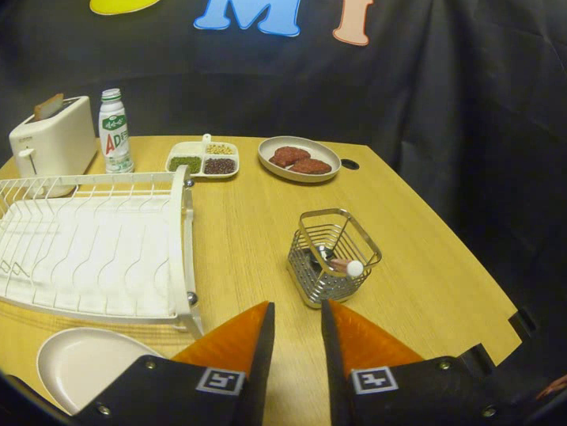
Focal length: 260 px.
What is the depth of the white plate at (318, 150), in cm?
63.6
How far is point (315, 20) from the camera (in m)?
0.694
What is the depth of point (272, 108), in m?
0.853
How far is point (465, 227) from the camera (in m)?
0.863
